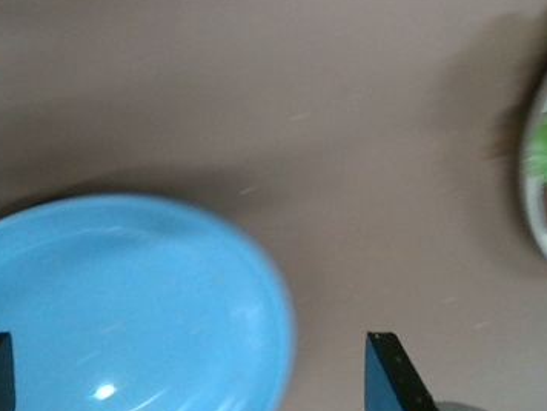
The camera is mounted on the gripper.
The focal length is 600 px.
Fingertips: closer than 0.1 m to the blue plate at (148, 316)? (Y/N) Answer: N
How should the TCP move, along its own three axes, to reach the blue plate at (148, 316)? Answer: 0.031 m left, 0.050 m down, 0.135 m forward
